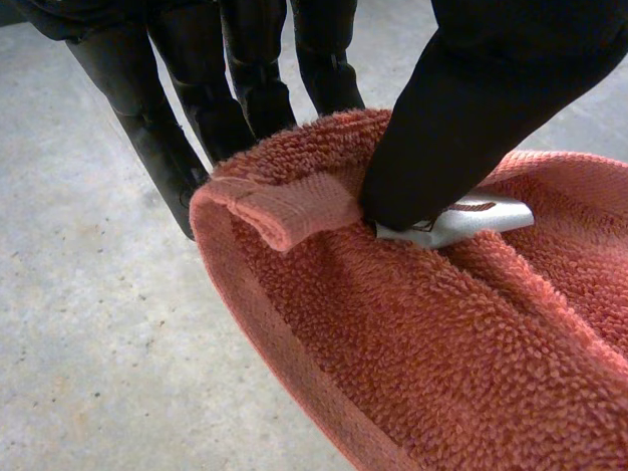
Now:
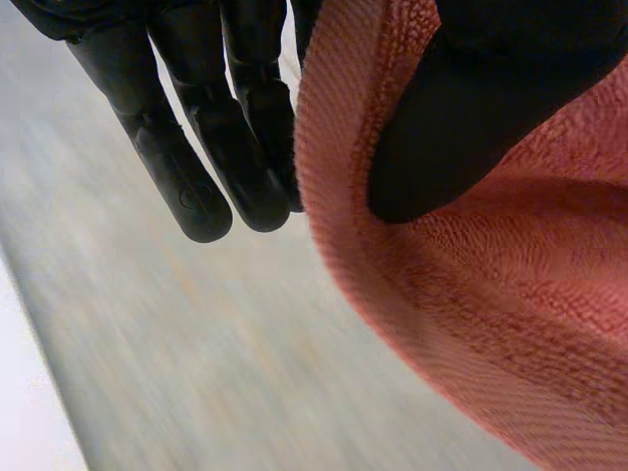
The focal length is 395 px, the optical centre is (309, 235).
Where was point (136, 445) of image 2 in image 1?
out of view
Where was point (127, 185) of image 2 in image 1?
[45, 426]
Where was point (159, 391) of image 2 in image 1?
out of view
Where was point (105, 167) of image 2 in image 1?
[22, 404]
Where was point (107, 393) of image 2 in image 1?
out of view
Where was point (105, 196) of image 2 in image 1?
[17, 442]
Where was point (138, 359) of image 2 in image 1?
out of view
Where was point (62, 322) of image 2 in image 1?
out of view
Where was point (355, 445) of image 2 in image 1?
out of view
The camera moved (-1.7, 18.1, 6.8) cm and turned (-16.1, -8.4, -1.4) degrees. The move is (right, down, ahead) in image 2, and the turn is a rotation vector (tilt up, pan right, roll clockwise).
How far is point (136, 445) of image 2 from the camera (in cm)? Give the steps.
Same point in image 1: out of view, so can't triangulate
Depth ≈ 52.5 cm
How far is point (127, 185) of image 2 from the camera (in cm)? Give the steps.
Same point in image 1: (45, 426)
Lens distortion: small
Without the rotation = (45, 426) rotated by (16.1, 8.4, 1.4) degrees = (136, 289)
Shift in y = 289 − 185 = 104 px
Pixels from centre = 289 − 235 = 54 px
Depth = (focal length × move down − pixels from centre × move ahead) / shift = (395 × 18.1 − 54 × 6.8) / 104 = (7149.5 − 367.2) / 104 = 6782.3 / 104 = 65.2 cm
